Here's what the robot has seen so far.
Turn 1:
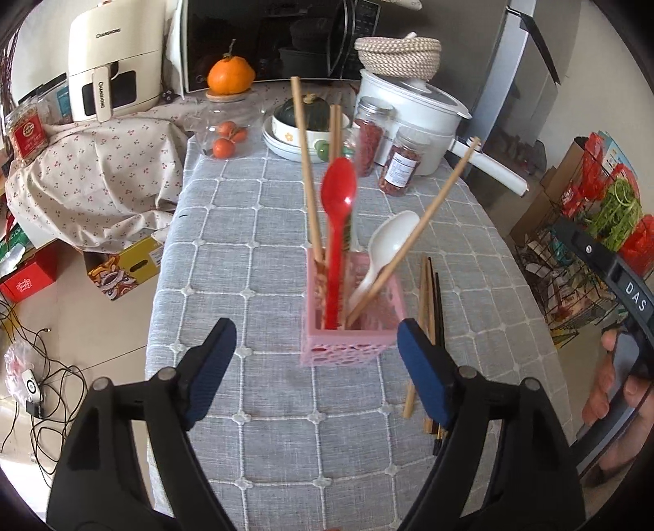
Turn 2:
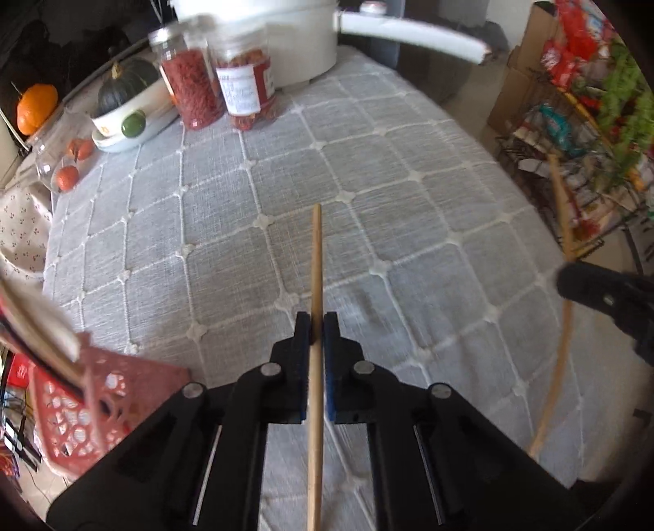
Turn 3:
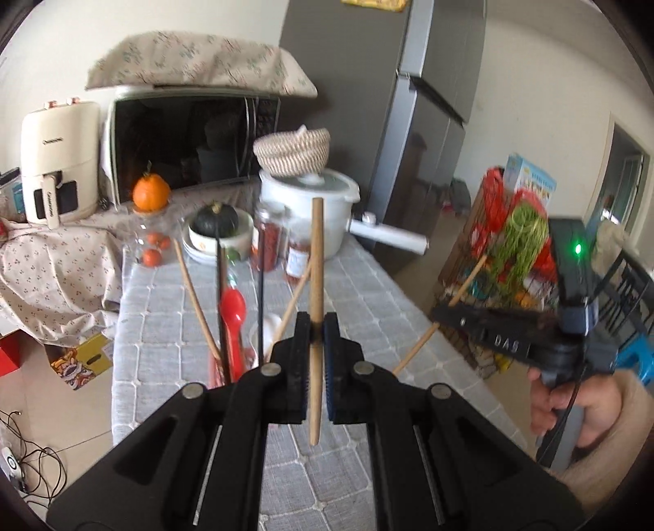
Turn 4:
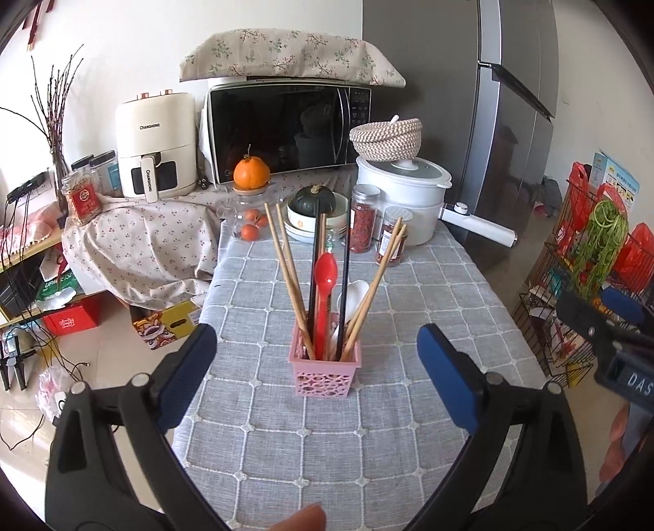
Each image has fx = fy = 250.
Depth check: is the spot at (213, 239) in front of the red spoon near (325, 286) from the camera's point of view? No
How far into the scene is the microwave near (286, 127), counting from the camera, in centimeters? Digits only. 57.3
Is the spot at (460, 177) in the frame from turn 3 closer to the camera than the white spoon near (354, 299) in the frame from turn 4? No
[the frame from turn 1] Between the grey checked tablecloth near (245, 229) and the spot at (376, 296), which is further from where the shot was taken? grey checked tablecloth near (245, 229)
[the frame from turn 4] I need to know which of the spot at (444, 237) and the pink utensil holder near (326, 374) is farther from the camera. spot at (444, 237)
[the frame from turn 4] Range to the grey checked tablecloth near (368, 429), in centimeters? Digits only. 25.9
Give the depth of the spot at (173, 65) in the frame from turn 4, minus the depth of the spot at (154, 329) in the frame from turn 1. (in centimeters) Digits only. 30.1
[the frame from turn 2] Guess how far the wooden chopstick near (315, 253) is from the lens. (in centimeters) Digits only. 15.1
